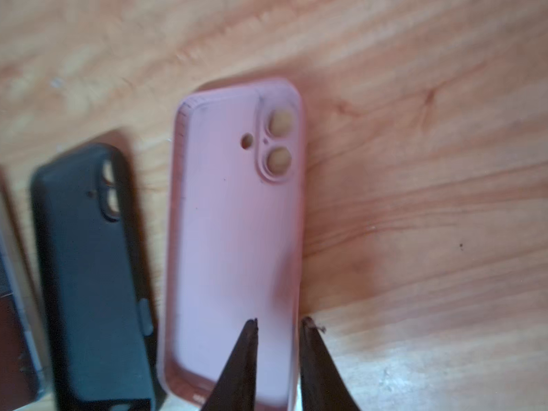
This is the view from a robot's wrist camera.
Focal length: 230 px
> Up or down from the gripper's aim in the wrist cam: how far to the pink phone case at (237, 209)?
A: 0.028 m down
B: 0.028 m up
B
> What side-to-side motion aligns the claw with the pink phone case at (237, 209)?
A: 0.021 m left
B: 0.021 m right
A
> Tell me if the black case at (100, 319) is further right than the fingers.
A: Yes
B: No
B
